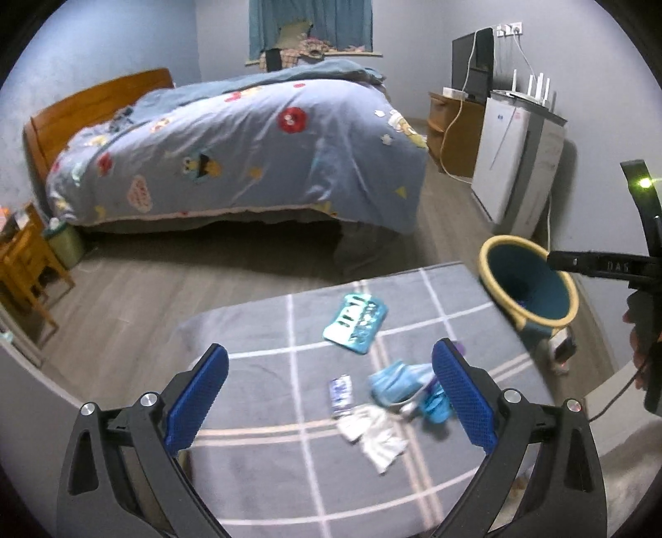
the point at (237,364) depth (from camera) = 337 mm
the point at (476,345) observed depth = 342 mm
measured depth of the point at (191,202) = 726 mm
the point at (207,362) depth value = 91 mm
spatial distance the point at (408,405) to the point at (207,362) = 265 mm
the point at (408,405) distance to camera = 273 mm
